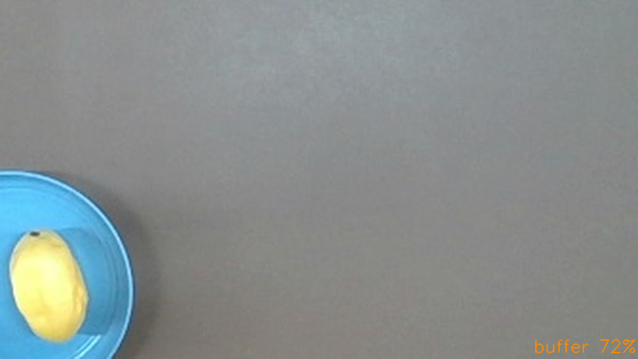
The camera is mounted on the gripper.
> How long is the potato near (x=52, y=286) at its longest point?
8.8 cm or so.
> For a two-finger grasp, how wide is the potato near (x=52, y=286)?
Maybe 5.4 cm.
